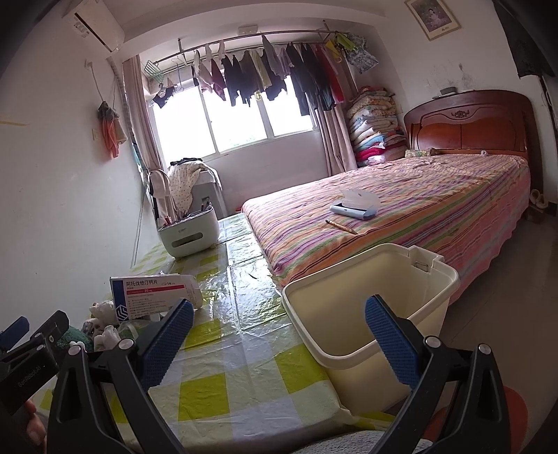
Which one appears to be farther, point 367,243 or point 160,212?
point 160,212

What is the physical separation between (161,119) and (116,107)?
52.72 inches

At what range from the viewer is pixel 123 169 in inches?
48.67

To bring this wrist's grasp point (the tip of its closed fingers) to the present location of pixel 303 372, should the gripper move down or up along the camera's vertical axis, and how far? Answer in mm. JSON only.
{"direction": "down", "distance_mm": 90}

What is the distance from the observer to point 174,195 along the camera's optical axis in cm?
203.4

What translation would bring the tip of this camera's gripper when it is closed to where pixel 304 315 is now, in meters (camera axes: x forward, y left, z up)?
(0.192, -0.039, -0.085)

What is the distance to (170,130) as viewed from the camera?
2.393 metres

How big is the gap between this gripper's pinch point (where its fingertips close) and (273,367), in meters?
0.111

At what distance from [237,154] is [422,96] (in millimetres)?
2495

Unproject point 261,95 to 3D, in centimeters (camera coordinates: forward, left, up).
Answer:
(254.0, 24.3, 200.5)

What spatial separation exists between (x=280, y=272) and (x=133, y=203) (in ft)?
4.695

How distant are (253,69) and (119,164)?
1.807 m

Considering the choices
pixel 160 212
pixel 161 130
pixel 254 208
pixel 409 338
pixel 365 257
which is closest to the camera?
pixel 409 338

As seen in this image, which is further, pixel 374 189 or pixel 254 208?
pixel 254 208

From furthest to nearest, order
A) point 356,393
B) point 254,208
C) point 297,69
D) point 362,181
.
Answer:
point 297,69 → point 254,208 → point 362,181 → point 356,393

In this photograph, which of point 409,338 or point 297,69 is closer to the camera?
point 409,338

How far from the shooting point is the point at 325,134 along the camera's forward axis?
2754mm

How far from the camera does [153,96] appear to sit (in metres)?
1.708

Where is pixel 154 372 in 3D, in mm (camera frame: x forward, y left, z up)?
(61, 49, -53)

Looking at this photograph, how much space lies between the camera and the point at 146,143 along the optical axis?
154.1cm

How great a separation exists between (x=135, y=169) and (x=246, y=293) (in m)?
1.731

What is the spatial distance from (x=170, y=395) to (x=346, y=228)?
0.453 m

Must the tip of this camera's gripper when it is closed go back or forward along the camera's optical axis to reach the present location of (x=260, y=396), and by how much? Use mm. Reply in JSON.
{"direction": "forward", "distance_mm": 26}

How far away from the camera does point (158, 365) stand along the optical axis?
2.58 inches

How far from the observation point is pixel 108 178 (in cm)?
100.4

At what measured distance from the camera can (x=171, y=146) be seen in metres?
2.452

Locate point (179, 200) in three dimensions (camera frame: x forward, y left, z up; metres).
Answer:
(2.065, 1.047, 0.393)
